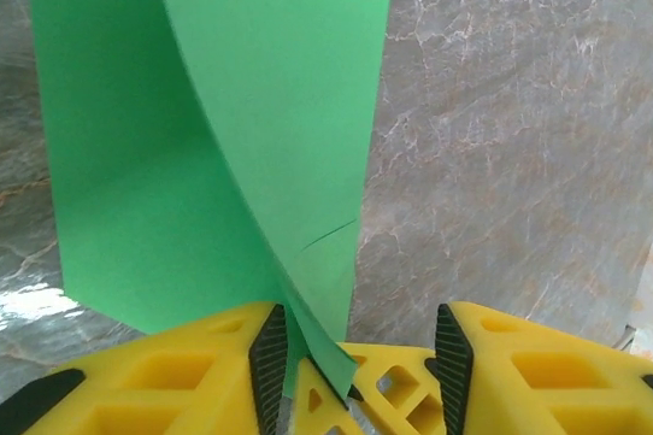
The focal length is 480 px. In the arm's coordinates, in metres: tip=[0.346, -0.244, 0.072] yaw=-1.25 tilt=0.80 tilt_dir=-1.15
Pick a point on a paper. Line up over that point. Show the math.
Paper: at (211, 17)
Spot straight below the gripper: (212, 220)
Error right in the image: about 0.006 m
Error up in the image: about 0.054 m
Image right, in the arm's axes = (cos(yaw), sin(yaw)) = (cos(-1.25), sin(-1.25)) = (0.315, -0.949)
Image up, in the arm's axes = (-sin(yaw), cos(yaw)) = (0.949, 0.315)
Move = error right * image right + error up * image up = 0.006 * (0.315, -0.949) + 0.054 * (0.949, 0.315) = (0.053, 0.011) m
Target = tip + move = (0.346, -0.244) + (0.053, 0.011) = (0.399, -0.233) m
Distance to move = sqrt(0.053^2 + 0.011^2) = 0.054 m
Lined up already (within 0.02 m)? 0.054 >= 0.02, so no
